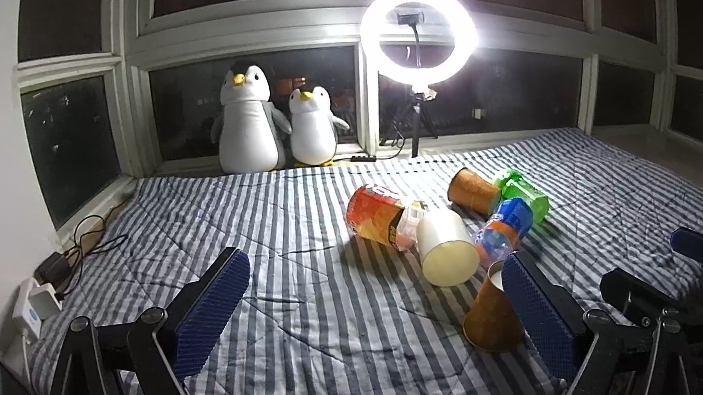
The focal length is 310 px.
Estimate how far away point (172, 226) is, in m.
0.50
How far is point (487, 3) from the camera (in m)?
0.85
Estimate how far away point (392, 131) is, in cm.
89.8
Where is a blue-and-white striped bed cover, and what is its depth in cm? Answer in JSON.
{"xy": [340, 338], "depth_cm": 29.6}
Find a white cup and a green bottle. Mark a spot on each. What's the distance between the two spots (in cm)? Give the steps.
White cup: pixel (448, 254), depth ≈ 35.8 cm
Green bottle: pixel (512, 185), depth ≈ 52.7 cm
Gap in the image plane ≈ 17.6 cm
Depth gap = 52.7 − 35.8 = 16.9 cm
Distance = √(gap in the image plane² + depth gap²) = √(17.6² + 16.9²) = 24.4 cm
